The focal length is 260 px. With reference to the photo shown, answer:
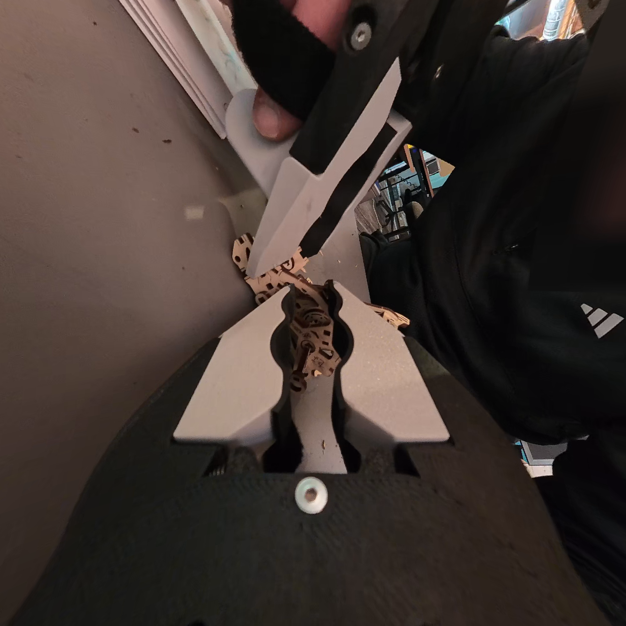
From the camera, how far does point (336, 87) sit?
0.256 ft

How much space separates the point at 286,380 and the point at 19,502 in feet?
0.23

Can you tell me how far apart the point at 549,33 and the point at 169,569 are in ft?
20.00

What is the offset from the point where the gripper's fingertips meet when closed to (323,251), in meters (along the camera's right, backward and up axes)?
(0.010, -0.111, 0.046)

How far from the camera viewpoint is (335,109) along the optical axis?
81mm

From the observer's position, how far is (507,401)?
0.30 meters

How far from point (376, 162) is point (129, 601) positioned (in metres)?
0.16

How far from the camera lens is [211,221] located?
140 millimetres

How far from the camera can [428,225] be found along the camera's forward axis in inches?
13.60

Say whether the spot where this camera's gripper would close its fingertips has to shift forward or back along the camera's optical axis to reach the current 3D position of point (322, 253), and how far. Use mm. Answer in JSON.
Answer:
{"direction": "forward", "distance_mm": 108}

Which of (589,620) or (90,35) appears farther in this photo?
(90,35)

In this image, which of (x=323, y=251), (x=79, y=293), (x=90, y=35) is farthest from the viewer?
(x=323, y=251)

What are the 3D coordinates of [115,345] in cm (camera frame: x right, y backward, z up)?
(-6.7, -8.9, -1.1)

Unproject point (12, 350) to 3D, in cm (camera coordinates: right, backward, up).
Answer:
(-7.8, -6.9, -1.0)

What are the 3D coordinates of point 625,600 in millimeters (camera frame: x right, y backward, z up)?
(226, -190, -208)

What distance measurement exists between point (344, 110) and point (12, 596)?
0.493 ft

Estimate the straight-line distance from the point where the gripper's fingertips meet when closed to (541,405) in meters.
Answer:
0.30

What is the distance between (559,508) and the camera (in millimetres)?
249

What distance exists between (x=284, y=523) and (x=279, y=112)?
0.12 meters

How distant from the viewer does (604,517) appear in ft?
0.73

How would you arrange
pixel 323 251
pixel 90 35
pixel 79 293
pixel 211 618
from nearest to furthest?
1. pixel 211 618
2. pixel 79 293
3. pixel 90 35
4. pixel 323 251

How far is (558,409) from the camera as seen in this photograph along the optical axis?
271mm

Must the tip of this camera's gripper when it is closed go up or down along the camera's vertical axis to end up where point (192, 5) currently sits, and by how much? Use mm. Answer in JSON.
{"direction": "up", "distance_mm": 142}

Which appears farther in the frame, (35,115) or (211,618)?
(35,115)

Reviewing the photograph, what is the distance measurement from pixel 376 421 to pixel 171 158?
144 mm

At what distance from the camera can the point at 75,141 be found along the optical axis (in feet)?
0.30

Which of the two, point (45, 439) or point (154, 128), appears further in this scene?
point (154, 128)
